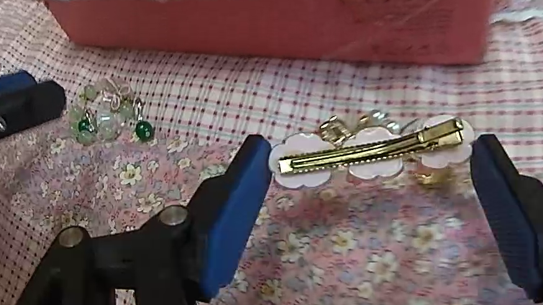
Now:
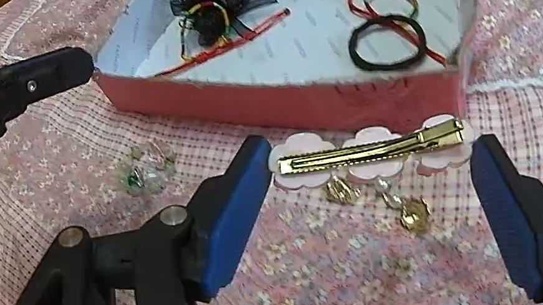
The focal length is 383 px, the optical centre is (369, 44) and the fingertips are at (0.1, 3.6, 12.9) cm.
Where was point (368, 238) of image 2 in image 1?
[375, 198]
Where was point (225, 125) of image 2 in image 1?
[196, 55]
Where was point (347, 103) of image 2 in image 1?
[352, 19]
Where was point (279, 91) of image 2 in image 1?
[264, 2]
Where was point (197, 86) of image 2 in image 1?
[161, 0]
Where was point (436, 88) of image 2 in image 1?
[467, 0]
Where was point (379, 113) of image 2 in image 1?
[391, 34]
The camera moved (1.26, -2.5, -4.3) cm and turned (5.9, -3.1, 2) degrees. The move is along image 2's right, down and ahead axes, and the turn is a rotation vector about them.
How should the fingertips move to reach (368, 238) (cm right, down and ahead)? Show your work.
Match in image 1: (375, 198)
Lens distortion: noticeable, but triangulation still works here
Without the rotation = (375, 198) rotated by (-5.9, 3.1, -2) degrees = (403, 246)
Disparity in x = 403 - 368 = 35 px
Pixels from centre = 403 - 369 = 34 px
Depth = (focal length × move right - pixels from centre × move ahead) / disparity = (383 × 1.26 - 34 × (-4.3)) / 35 = (482.58 - (-146.2)) / 35 = 628.78 / 35 = 18.0 cm
Right of the camera ≈ -0.1 cm
Down from the camera ≈ 10.1 cm
From the fingertips = (right, down, depth) - fingertips = (-0.1, 10.1, 18.0) - (0.1, 3.6, 12.9) = (-0.2, 6.5, 5.1) cm
Would the fingertips close on that exact spot? no
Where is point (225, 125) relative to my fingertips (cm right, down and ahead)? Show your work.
Match in image 1: (196, 55)
Lens distortion: too large to triangulate
Depth ≈ 23.7 cm
Right of the camera ≈ -9.5 cm
Down from the camera ≈ 5.4 cm
From the fingertips = (right, down, depth) - fingertips = (-9.5, 5.4, 23.7) - (0.1, 3.6, 12.9) = (-9.6, 1.8, 10.8) cm
Would the fingertips close on that exact spot? no
